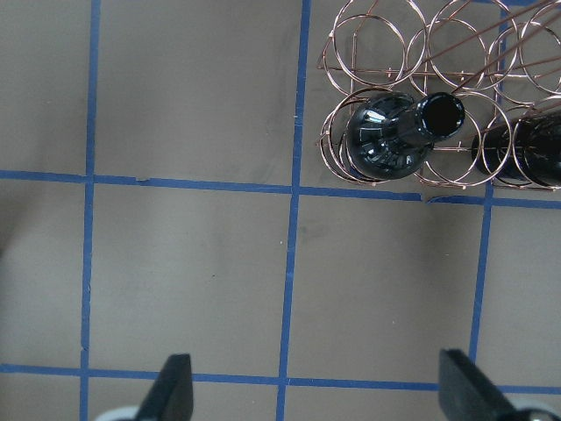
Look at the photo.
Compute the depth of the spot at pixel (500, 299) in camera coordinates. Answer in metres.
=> 0.508 metres
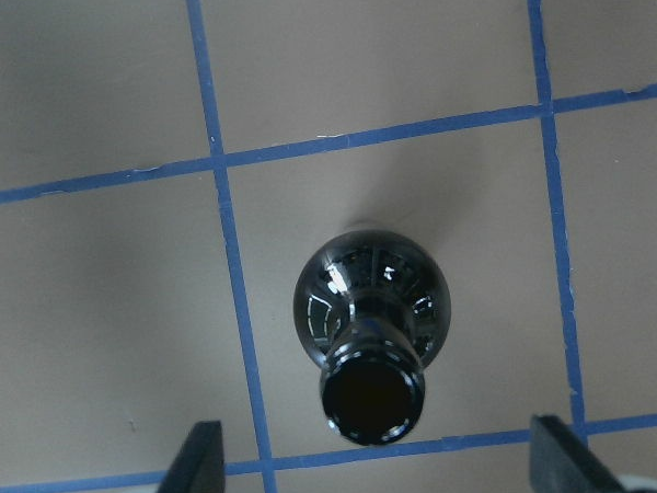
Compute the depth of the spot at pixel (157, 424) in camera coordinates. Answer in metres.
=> 0.407 metres
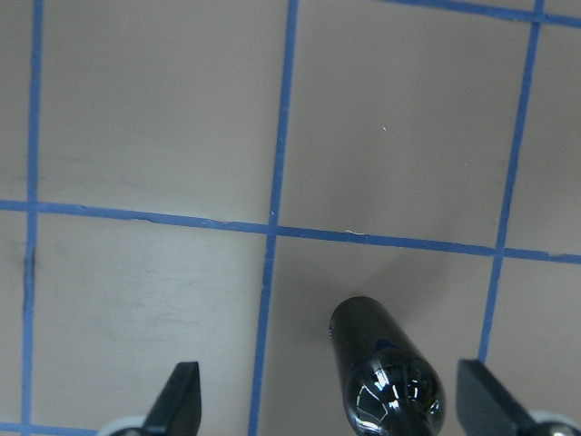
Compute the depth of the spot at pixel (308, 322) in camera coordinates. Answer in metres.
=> 0.447 metres
